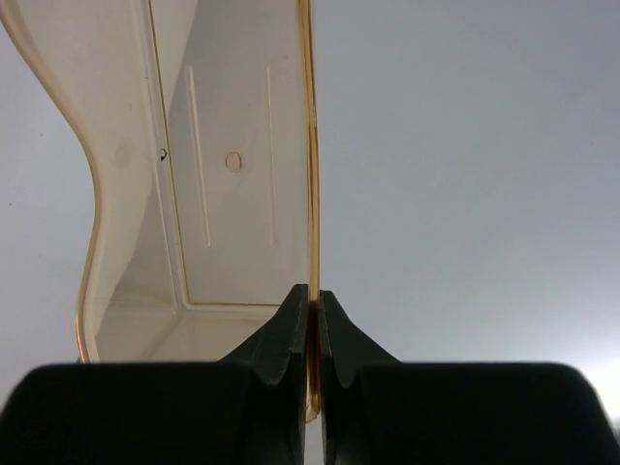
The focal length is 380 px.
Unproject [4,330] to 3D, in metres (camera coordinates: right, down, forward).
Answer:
(-0.223, 0.067, 0.268)

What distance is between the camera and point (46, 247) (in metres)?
0.285

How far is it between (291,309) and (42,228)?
0.243 metres

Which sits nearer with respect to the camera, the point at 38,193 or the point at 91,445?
the point at 91,445

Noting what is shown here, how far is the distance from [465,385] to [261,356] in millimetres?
52

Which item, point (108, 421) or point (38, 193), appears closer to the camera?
point (108, 421)

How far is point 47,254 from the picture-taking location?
291 millimetres

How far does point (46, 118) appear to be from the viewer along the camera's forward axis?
0.215 m

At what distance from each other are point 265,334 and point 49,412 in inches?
2.46

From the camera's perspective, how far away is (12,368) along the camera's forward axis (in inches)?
11.94

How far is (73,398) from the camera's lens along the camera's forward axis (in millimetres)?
31

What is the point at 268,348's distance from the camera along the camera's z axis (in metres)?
0.082

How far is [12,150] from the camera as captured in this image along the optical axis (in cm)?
19.2

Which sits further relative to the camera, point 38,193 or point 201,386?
point 38,193

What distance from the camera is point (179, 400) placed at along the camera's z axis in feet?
0.102

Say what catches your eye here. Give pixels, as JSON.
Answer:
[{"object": "translucent orange tray", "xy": [233, 194]}]

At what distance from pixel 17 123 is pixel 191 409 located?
0.221 metres

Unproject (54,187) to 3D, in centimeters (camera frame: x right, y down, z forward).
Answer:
(-18.1, -3.4, 26.1)
